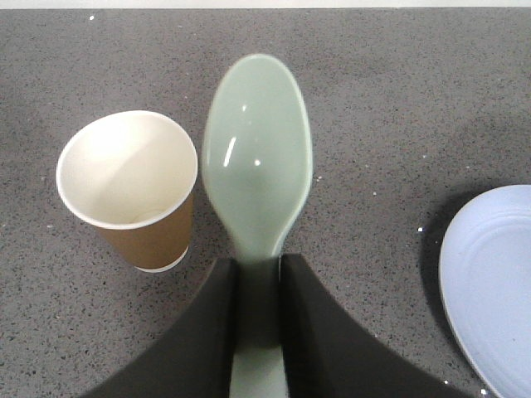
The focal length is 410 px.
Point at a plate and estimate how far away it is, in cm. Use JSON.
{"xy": [485, 250], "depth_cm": 37.6}
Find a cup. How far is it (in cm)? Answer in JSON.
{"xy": [126, 176], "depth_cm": 31.6}
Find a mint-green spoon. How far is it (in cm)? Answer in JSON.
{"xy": [257, 144], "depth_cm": 12.5}
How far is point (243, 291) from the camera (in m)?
0.112
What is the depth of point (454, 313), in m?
0.331
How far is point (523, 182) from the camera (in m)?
0.428
